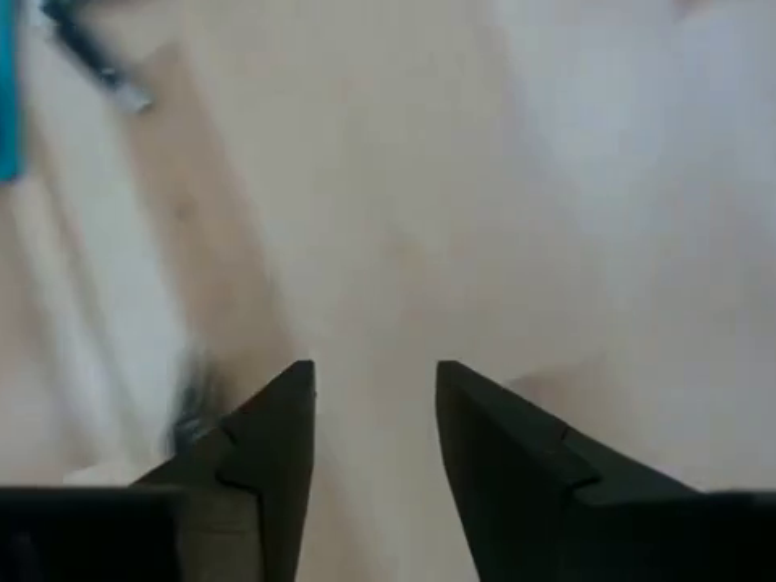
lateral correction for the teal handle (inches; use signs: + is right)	-5.7
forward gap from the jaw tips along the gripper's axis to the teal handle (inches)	4.9
